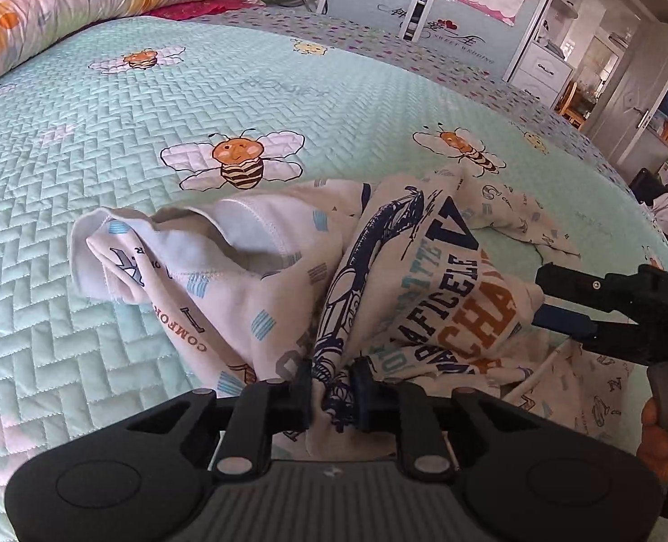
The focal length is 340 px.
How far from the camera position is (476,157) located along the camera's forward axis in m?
0.46

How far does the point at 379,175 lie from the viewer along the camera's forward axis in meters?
0.34

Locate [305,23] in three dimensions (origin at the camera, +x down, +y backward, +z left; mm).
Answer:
(-857, -924, 95)

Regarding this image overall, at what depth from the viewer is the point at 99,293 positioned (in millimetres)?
164

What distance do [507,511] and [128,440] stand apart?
7.8 centimetres

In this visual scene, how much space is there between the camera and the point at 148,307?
17.9 centimetres

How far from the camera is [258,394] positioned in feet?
0.29

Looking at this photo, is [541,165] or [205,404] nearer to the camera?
[205,404]

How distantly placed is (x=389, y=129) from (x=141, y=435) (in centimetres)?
44.8

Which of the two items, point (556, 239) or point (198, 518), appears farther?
point (556, 239)

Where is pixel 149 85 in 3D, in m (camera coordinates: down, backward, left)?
(-0.263, -0.366, 0.256)

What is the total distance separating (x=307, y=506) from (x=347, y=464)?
0.01m

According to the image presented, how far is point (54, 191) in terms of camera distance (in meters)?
0.21

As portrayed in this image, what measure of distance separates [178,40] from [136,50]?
111 millimetres

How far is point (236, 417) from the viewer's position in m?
0.07

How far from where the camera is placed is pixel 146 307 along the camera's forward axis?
7.01 inches

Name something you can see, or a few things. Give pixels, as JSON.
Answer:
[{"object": "printed shirt", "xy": [384, 287]}]

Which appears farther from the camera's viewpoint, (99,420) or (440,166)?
(440,166)
